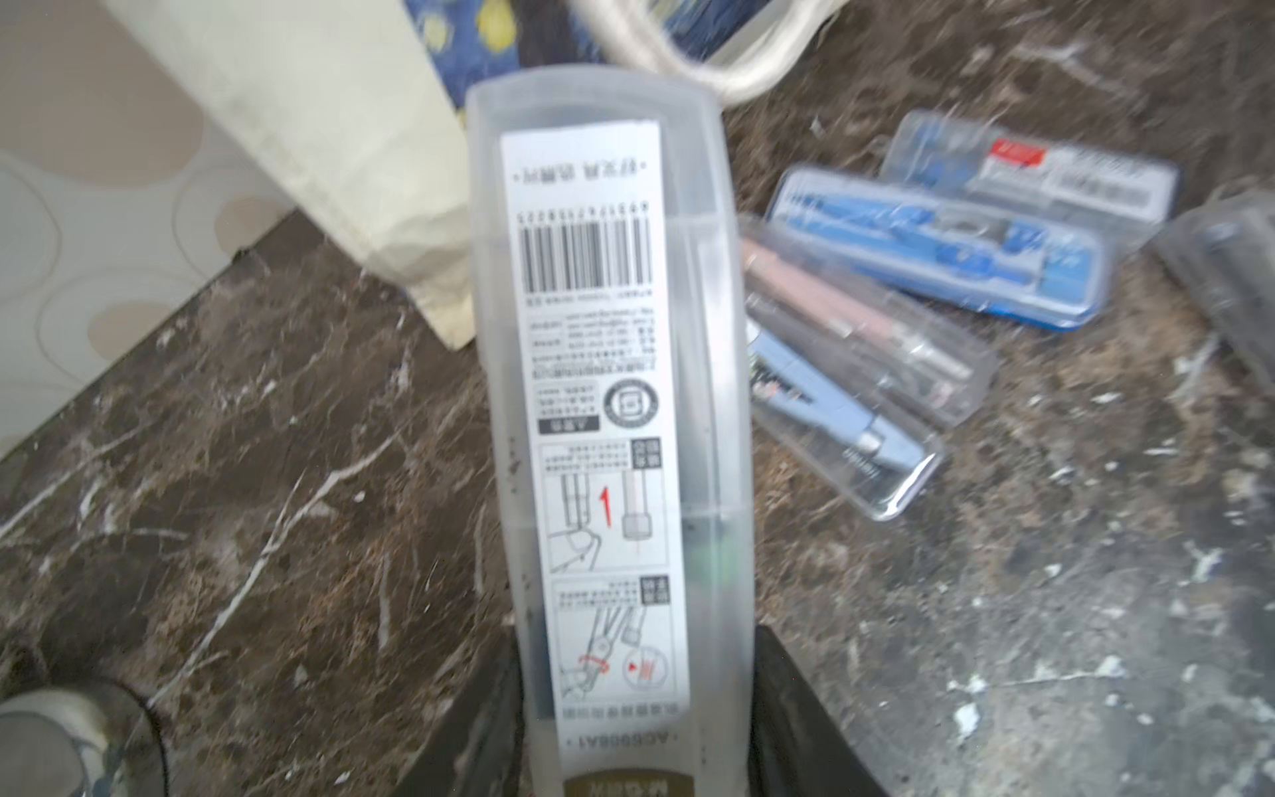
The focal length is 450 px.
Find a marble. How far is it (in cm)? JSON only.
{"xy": [250, 529], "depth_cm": 25.2}
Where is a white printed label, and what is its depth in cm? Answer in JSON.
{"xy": [582, 175], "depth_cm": 6.4}
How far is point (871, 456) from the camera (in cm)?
19.7
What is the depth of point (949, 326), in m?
0.208
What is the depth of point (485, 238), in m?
0.069
